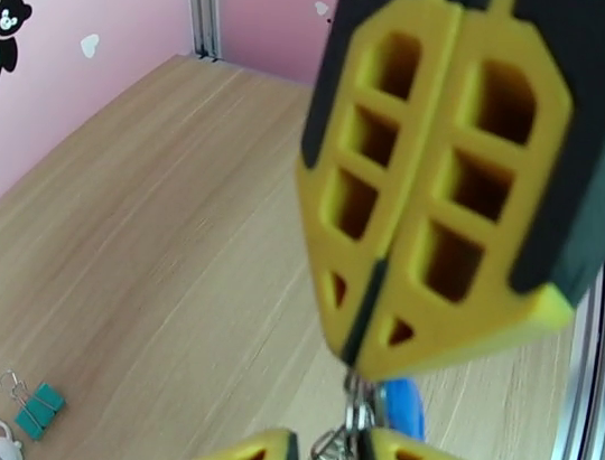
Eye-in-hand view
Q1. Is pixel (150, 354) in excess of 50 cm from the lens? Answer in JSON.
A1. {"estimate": false}

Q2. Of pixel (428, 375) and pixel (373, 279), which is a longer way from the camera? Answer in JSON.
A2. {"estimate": "pixel (428, 375)"}

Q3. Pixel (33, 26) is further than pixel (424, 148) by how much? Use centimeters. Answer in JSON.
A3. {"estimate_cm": 41.8}

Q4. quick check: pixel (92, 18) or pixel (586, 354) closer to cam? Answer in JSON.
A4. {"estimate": "pixel (586, 354)"}

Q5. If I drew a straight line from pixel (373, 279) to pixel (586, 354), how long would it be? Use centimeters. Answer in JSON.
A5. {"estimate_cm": 43.7}

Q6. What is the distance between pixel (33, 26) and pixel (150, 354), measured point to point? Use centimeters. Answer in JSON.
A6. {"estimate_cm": 43.7}

